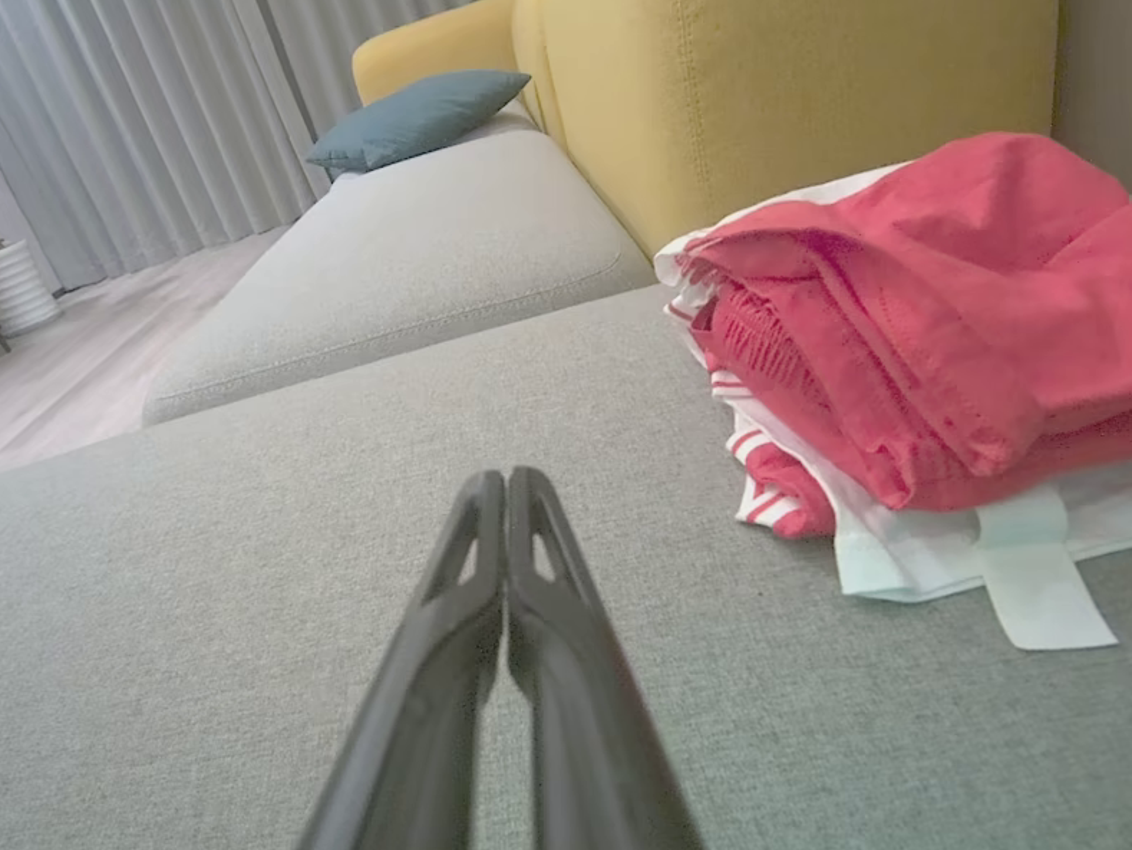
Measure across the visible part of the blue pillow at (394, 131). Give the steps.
Actual size ~ 53.7 cm
Edge pixels: (324, 167), (512, 72)
Size in the image = sqrt((512 - 324)**2 + (167 - 72)**2) = 211 px
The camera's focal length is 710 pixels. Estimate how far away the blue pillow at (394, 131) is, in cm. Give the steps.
Depth = focal length * actual size / size in the image = 710 * 53.7 / 211 = 180.7 cm
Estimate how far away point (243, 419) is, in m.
0.47
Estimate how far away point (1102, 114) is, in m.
0.52
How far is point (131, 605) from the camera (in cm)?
30.2
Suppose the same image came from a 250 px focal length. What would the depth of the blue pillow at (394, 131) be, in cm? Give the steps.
Depth = focal length * actual size / size in the image = 250 * 53.7 / 211 = 63.6 cm
